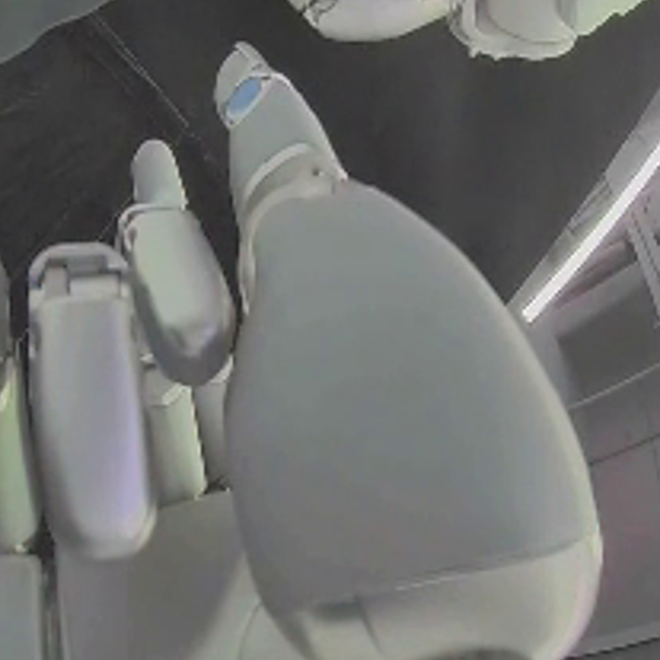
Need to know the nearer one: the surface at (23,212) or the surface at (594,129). the surface at (23,212)
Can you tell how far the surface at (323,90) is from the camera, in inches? approximately 40.2 inches
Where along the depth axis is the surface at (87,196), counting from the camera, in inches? approximately 29.2 inches
